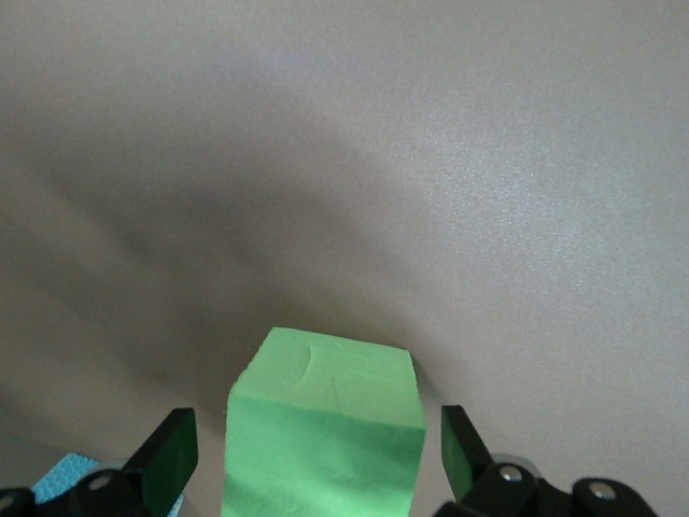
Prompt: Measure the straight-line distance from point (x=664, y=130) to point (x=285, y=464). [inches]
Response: approximately 7.0 inches

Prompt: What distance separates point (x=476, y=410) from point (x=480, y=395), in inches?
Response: approximately 0.3 inches

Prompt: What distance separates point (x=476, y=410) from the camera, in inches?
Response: approximately 7.1 inches

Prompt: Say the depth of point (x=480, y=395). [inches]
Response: approximately 7.0 inches

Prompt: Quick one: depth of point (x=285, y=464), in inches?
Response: approximately 4.9 inches

